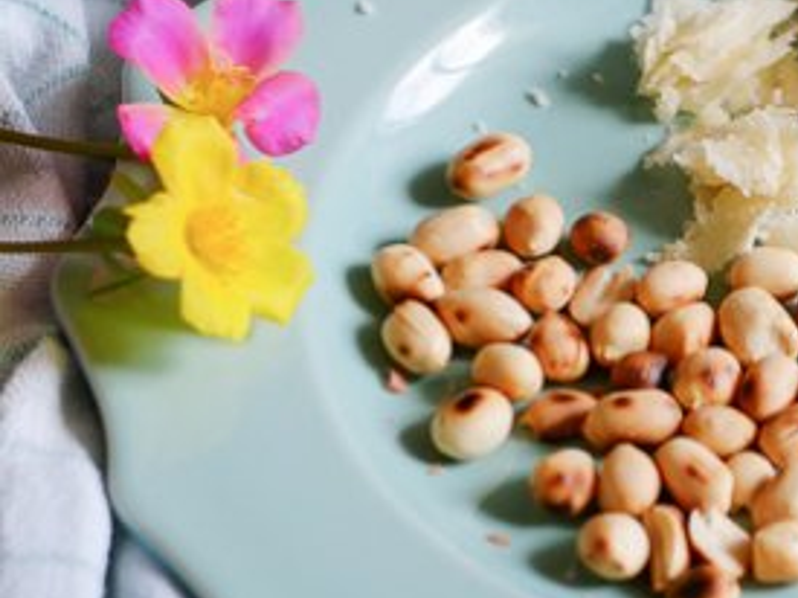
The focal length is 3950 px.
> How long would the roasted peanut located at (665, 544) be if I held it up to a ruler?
1.2 cm
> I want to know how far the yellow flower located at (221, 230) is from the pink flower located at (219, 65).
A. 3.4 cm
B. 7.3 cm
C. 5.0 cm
A
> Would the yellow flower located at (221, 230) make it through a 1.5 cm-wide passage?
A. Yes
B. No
B
